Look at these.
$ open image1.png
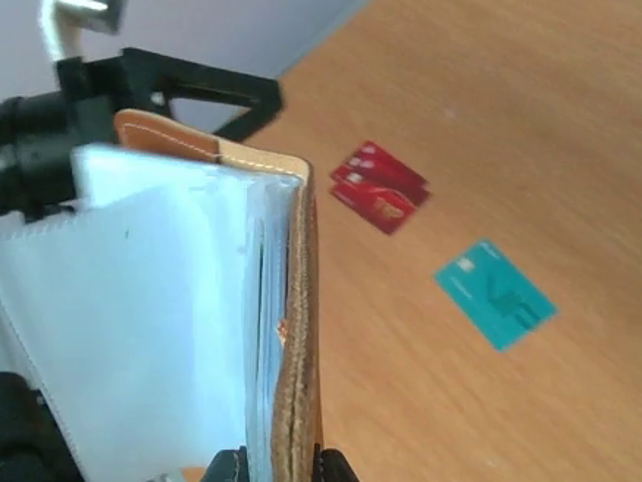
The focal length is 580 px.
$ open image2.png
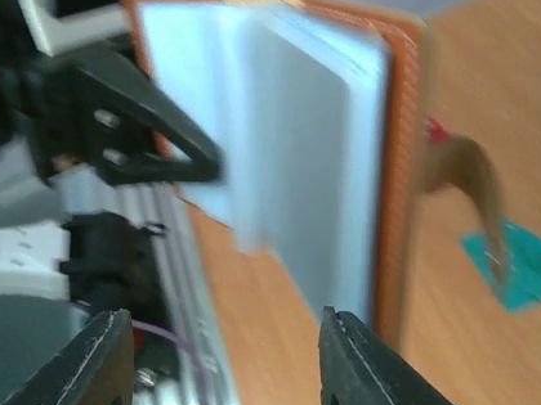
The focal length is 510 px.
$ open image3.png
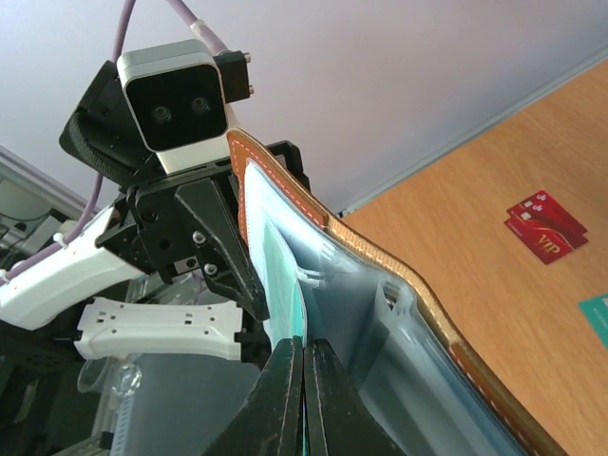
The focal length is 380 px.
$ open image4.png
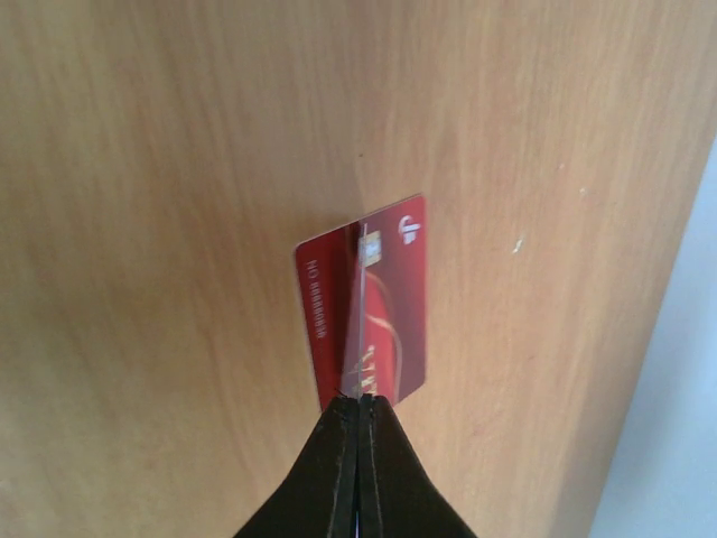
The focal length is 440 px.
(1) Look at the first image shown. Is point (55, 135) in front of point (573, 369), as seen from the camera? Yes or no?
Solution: Yes
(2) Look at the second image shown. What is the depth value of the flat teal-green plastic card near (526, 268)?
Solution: Roughly 507 mm
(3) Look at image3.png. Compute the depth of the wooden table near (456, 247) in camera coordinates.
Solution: Roughly 530 mm
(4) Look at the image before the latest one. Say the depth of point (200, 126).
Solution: Roughly 186 mm
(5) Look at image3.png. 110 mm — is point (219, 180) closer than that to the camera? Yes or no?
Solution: No
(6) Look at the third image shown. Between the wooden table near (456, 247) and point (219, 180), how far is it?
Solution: Roughly 429 mm
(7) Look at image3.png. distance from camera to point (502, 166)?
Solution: Roughly 560 mm
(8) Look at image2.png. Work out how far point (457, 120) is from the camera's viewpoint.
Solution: Roughly 613 mm
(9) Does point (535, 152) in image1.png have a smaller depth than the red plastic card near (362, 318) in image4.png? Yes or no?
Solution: No
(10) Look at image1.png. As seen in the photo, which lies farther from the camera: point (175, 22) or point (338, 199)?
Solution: Point (175, 22)
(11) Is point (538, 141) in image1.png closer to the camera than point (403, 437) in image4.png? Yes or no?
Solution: No
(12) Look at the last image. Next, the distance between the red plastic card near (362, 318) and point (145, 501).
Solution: Roughly 80 mm
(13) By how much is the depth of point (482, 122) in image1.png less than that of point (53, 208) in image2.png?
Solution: 181 mm
